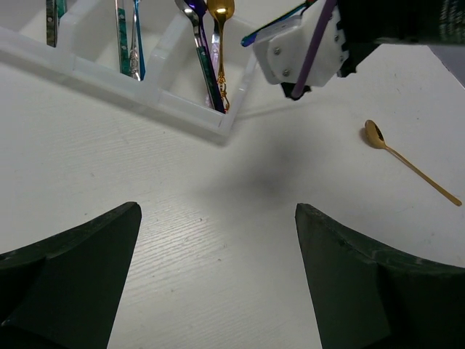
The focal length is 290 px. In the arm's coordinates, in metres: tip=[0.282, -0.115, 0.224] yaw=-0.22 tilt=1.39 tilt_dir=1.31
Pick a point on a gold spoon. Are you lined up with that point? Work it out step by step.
Gold spoon: pixel (375, 138)
Spot straight below the gripper: (180, 276)
Offset right in the image ≈ 0.305 m
Offset up in the image ≈ 0.233 m
Image right, in the arm's axes = (cos(yaw), sin(yaw)) = (cos(-0.22), sin(-0.22)) = (0.976, -0.218)
Image up, in the arm's axes = (-sin(yaw), cos(yaw)) = (0.218, 0.976)
Move = offset right * image right + offset up * image up = 0.305 * (0.976, -0.218) + 0.233 * (0.218, 0.976) = (0.348, 0.161) m
Target = tip + move = (0.282, -0.115) + (0.348, 0.161) = (0.630, 0.046) m
Distance to move = sqrt(0.348^2 + 0.161^2) = 0.383 m
Lined up (within 0.02 m)? 0.383 >= 0.02, so no
